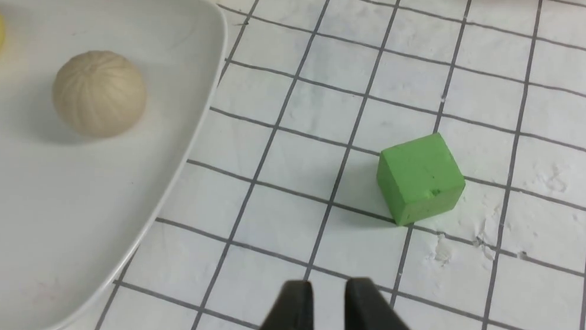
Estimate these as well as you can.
Estimate how far from the lens the surface at (285, 291) is. 0.108 m.
what is distance of the surface at (70, 248) to the camera 0.314 m.
Not the pixel distance, the real one: how far is the surface at (429, 255) from the surface at (285, 291)? 0.209 m.
Say how far the surface at (231, 290) is from the surface at (257, 202). 0.055 m.
Where along the depth axis is the surface at (429, 255), counting from the camera? 0.301 m.
How distant is the surface at (70, 248) from the surface at (440, 203)? 0.214 m.
In this picture, how far from the camera is the surface at (231, 290)? 0.300 m.
How much distance separates the camera from the surface at (257, 202)? 0.325 m.
